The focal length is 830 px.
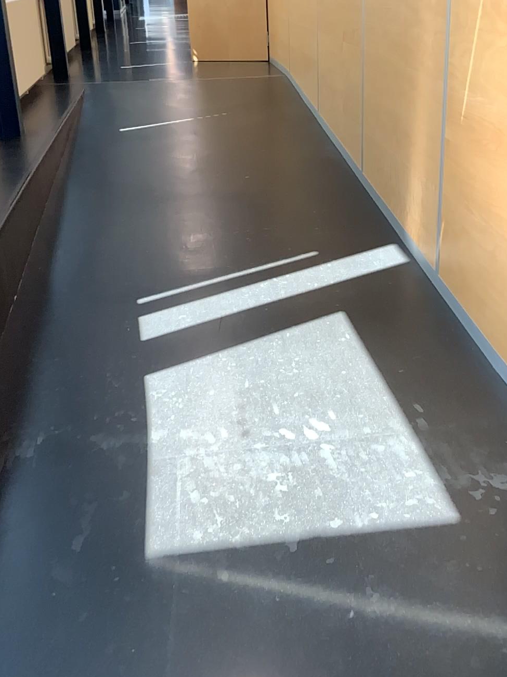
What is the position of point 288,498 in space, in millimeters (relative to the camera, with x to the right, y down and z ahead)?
(111, 498, 2668)

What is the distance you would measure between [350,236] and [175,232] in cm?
100

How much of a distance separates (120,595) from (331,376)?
53.0 inches

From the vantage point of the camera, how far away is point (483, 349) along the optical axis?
11.3 ft

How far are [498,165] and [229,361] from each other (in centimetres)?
134

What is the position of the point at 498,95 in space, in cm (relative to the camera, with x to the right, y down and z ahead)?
(93, -91, 303)

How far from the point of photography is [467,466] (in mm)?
2767

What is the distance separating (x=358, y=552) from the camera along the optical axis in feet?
7.91

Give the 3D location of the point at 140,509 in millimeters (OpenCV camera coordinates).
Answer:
(-350, 526, 2658)

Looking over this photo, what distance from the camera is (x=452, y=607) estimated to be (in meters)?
2.20

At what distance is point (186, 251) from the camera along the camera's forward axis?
4483 mm

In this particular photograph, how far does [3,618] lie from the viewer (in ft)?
7.40

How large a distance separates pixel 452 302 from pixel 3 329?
203cm

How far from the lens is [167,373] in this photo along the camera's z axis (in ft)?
11.2

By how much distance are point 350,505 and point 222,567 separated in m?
0.47

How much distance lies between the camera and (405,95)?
4177 millimetres

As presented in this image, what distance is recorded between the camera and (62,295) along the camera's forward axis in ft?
13.4
